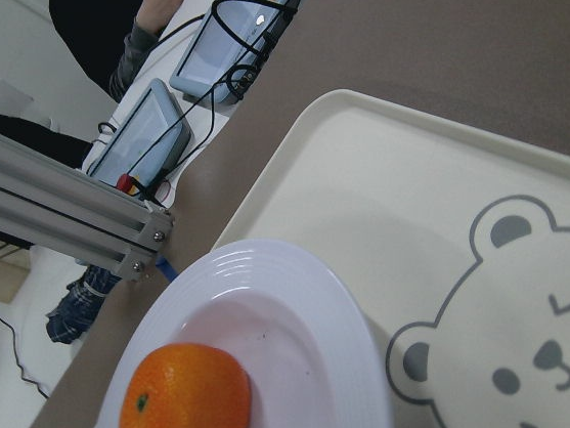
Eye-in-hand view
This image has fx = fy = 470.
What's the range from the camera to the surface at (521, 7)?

around 10.0 inches

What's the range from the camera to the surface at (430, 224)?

around 9.4 inches

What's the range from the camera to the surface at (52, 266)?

around 35.7 inches

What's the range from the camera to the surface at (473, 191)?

around 9.0 inches

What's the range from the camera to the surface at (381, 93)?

around 12.0 inches

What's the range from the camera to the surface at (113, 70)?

around 48.5 inches

